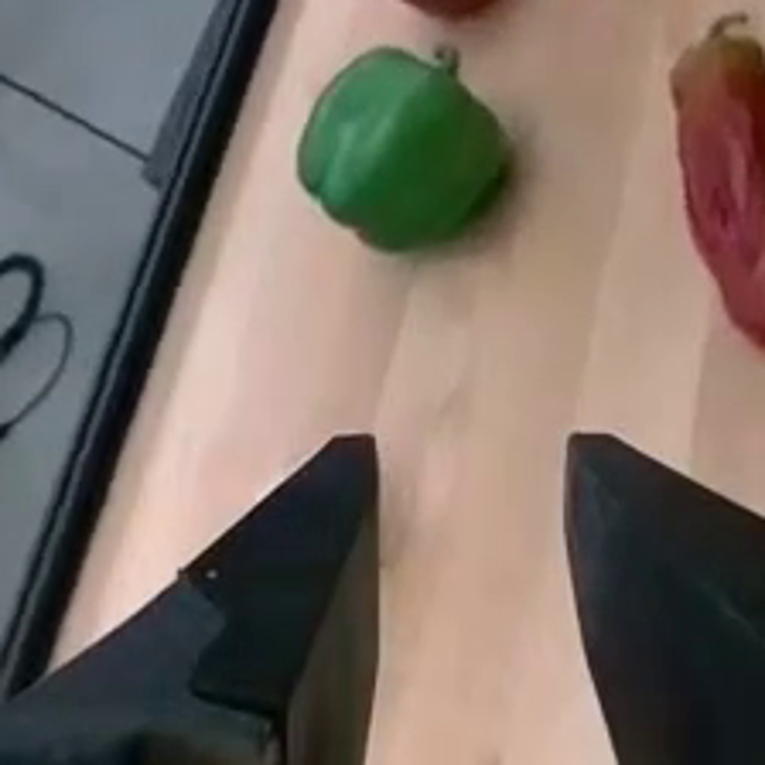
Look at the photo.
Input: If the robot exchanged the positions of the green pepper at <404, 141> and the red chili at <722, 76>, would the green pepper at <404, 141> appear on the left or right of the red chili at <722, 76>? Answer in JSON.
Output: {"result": "right"}
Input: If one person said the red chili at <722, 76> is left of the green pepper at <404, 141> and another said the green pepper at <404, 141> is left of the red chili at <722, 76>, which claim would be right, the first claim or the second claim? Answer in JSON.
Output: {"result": "the second claim"}
